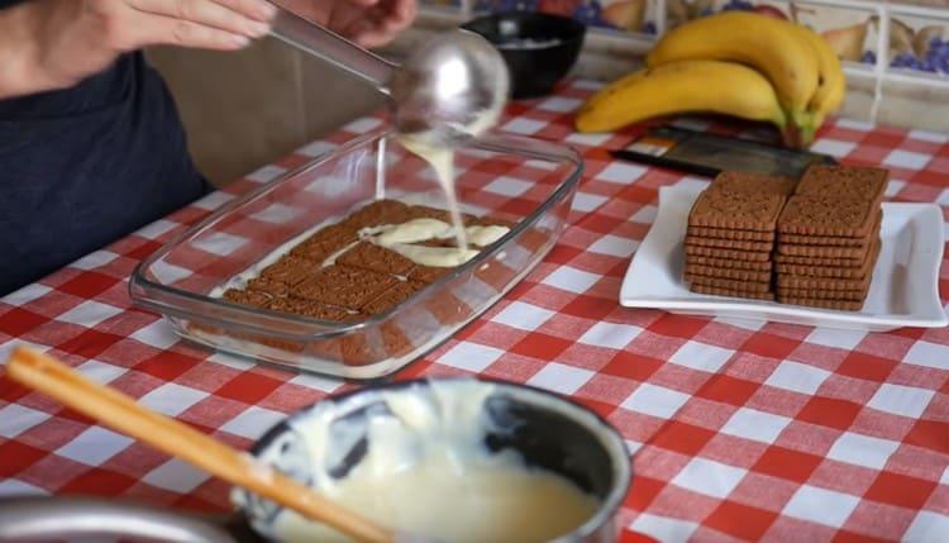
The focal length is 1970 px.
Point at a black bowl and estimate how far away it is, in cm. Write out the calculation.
Location: (533, 47)
Edges: (468, 22), (572, 65)
Size in the image = sqrt((572 - 468)^2 + (65 - 22)^2) = 113 px
True size: about 9.9 cm
Depth = focal length * true size / size in the image = 1970 * 9.9 / 113 = 172.6 cm
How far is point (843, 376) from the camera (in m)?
1.28
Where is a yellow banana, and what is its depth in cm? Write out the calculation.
Location: (682, 94)
Edges: (583, 104), (773, 89)
Size in the image = sqrt((773 - 583)^2 + (104 - 89)^2) = 191 px
True size: about 16.0 cm
Depth = focal length * true size / size in the image = 1970 * 16.0 / 191 = 165.0 cm
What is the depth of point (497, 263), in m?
1.36
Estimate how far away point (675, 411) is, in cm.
125.0
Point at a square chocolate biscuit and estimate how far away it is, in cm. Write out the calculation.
Location: (343, 286)
Edges: (291, 290), (396, 281)
Size in the image = sqrt((396 - 291)^2 + (290 - 281)^2) = 105 px
True size: about 7.3 cm
Depth = focal length * true size / size in the image = 1970 * 7.3 / 105 = 137.0 cm
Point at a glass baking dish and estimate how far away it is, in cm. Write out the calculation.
Location: (334, 196)
Edges: (137, 303), (573, 193)
Size in the image = sqrt((573 - 137)^2 + (303 - 193)^2) = 450 px
True size: about 32.5 cm
Depth = focal length * true size / size in the image = 1970 * 32.5 / 450 = 142.3 cm
